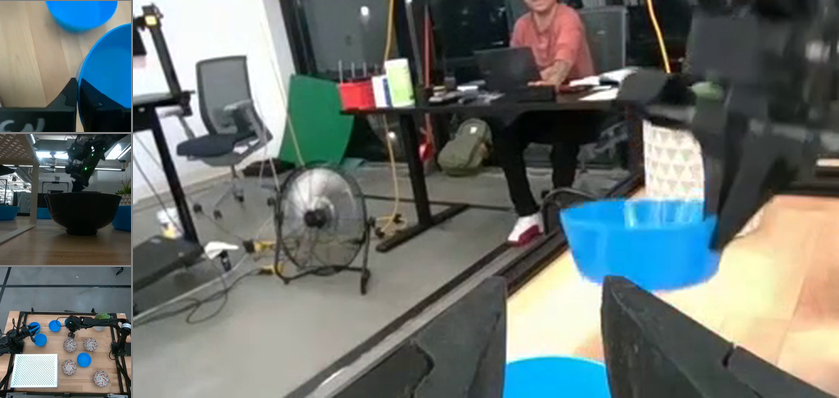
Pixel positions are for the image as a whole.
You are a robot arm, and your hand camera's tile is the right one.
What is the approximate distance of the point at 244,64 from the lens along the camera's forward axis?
365.8 cm

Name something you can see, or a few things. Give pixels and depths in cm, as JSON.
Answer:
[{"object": "seated person", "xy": [544, 35], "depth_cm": 232.7}]

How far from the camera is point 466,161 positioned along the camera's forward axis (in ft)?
11.588

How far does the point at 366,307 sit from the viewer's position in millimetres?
2365

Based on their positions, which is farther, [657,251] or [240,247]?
[240,247]

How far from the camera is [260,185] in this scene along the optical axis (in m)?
4.013

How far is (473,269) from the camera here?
257.4 cm

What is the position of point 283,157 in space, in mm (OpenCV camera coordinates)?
(-1367, -285, 3768)

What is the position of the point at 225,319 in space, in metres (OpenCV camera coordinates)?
(-1.149, 0.530, 2.437)

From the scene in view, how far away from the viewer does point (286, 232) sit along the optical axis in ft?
8.658

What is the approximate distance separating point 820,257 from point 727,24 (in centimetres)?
33.9

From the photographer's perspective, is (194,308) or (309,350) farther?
(194,308)

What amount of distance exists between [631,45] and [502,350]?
8.749 feet

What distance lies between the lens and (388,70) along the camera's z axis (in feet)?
7.959

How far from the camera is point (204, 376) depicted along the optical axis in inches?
79.05

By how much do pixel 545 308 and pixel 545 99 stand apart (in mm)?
1709

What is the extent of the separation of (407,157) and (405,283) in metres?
0.811

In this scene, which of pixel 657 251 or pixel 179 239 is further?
pixel 179 239
